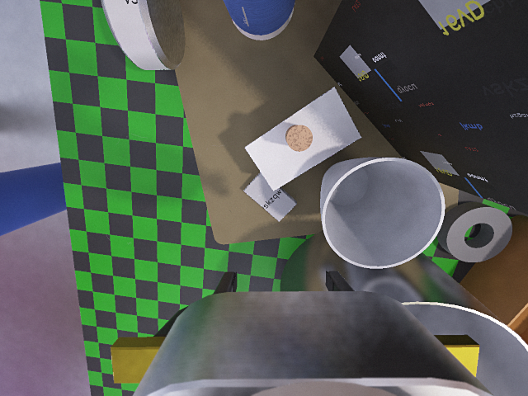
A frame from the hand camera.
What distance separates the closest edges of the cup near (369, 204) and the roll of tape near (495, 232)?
9.4 cm

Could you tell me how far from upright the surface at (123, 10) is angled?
75°

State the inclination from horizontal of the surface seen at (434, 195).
85°

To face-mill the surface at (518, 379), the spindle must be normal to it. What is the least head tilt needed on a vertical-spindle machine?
90°

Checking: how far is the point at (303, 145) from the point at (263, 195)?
12.0 cm

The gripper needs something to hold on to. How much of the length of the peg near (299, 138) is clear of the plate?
3.8 cm

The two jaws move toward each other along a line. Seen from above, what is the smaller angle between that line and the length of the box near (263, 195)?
42°

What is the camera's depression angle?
73°

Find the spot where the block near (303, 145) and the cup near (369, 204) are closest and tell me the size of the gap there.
1.2 cm

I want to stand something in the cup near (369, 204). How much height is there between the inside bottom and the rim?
10.6 cm

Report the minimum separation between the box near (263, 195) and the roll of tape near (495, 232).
17.8 cm

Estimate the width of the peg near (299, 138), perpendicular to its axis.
1.9 cm

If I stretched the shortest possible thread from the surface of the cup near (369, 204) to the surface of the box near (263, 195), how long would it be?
3.1 cm

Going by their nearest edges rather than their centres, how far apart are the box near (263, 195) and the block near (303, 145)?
0.4 cm

